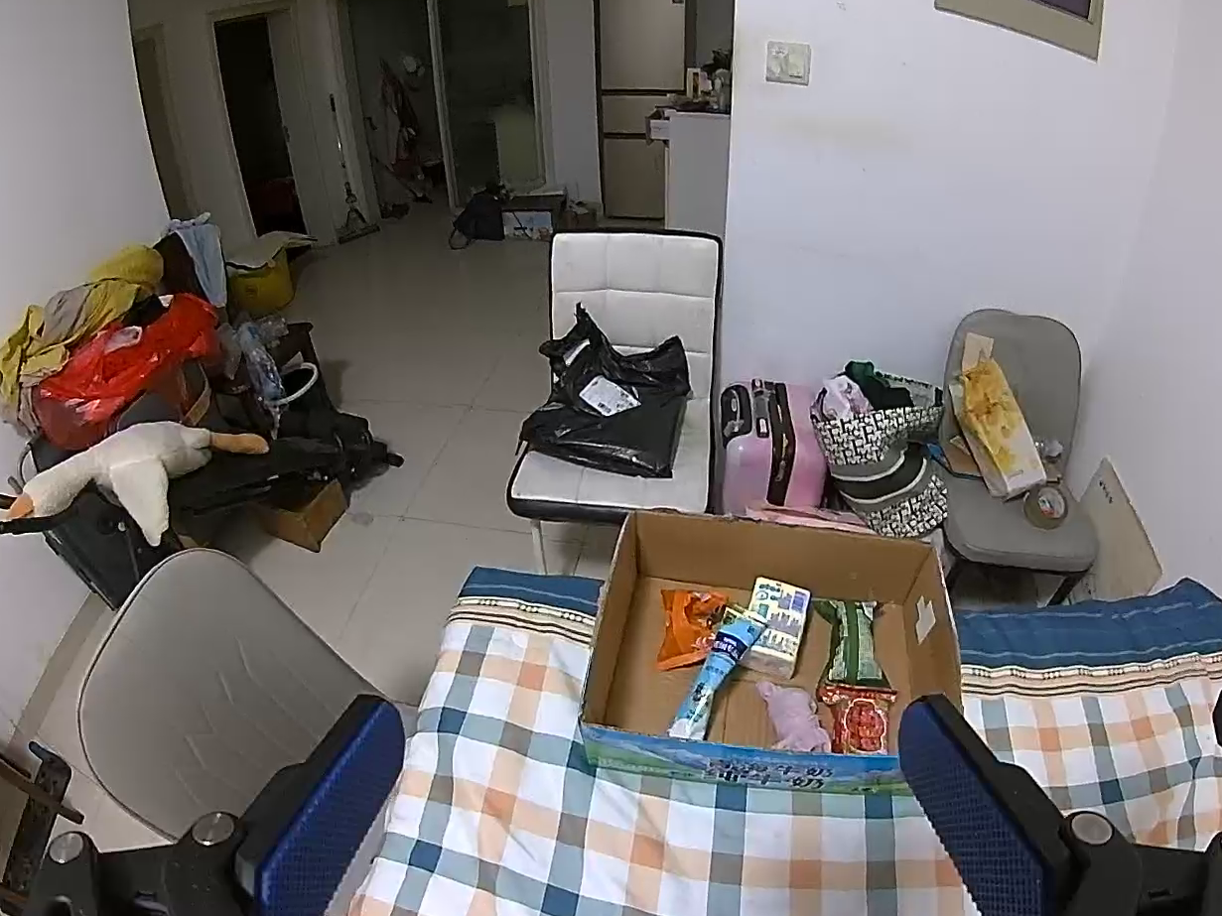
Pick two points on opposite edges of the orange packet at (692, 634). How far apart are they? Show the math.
Real span ≈ 8.0 cm
Endpoints: (689, 667), (696, 591)
Span in pixels = sqrt((696 - 689)^2 + (667 - 591)^2) = 76 px
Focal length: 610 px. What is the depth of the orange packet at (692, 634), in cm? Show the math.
Depth = focal length * real span / span in pixels = 610 * 8.0 / 76 = 64.2 cm
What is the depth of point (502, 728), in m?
0.57
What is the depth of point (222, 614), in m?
0.66
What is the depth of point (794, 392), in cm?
142.1
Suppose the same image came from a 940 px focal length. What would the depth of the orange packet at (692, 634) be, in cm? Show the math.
Depth = focal length * real span / span in pixels = 940 * 8.0 / 76 = 98.9 cm
